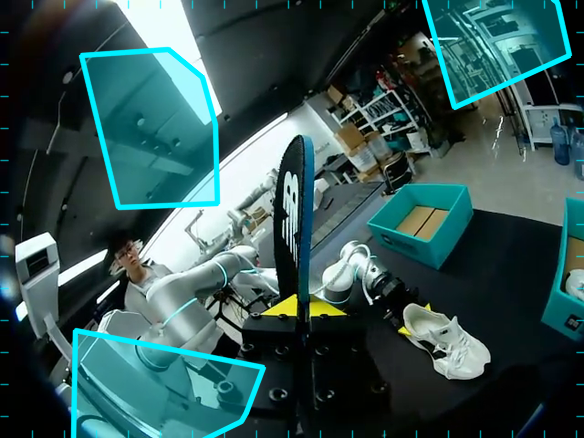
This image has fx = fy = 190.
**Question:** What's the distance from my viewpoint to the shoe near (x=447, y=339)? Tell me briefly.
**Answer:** Depth: 0.26 metres.

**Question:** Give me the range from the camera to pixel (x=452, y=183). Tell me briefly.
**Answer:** Roughly 1.90 metres from the viewpoint.

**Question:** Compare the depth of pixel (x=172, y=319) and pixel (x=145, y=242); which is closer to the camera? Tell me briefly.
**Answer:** Pixel (x=172, y=319) is closer.

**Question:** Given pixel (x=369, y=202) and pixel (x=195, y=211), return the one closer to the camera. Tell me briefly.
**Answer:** I'd say pixel (x=369, y=202).

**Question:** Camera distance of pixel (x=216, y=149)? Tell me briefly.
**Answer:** I'd estimate 4.20 metres.

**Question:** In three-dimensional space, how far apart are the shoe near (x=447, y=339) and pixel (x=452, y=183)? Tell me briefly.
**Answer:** Around 2.43 metres, point to point.

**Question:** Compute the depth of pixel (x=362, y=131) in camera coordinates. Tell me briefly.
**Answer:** It's roughly 4.16 metres from the lens.

